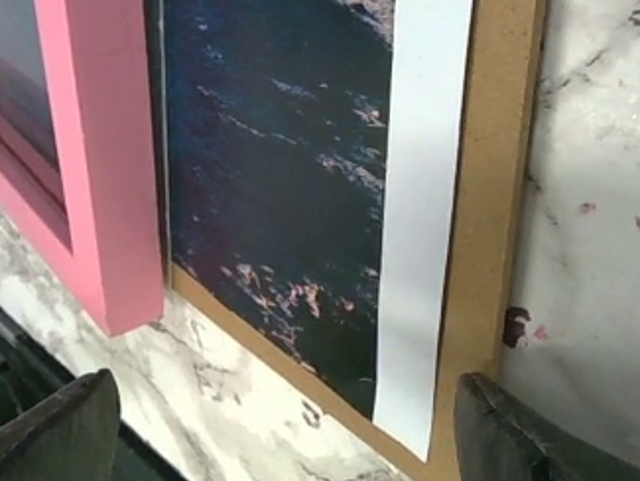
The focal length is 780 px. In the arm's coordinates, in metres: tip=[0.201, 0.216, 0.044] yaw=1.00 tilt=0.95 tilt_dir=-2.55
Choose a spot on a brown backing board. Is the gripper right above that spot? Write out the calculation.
Brown backing board: at (485, 137)
Spot straight below the gripper: (400, 332)
Gap right in the image ≈ 0.019 m
Gap up in the image ≈ 0.049 m
Image right, in the arm's axes = (cos(yaw), sin(yaw)) = (cos(1.00), sin(1.00)) = (0.540, 0.841)
Image up, in the arm's axes = (-sin(yaw), cos(yaw)) = (-0.841, 0.540)
Move = gap right · image right + gap up · image up = 0.019 · (0.540, 0.841) + 0.049 · (-0.841, 0.540) = (-0.031, 0.042) m
Goal = tip + move = (0.201, 0.216) + (-0.031, 0.042) = (0.170, 0.258) m
Distance to move = √((-0.031)² + 0.042²) = 0.052 m
Lined up (within 0.02 m)? 0.052 ≥ 0.02, so no
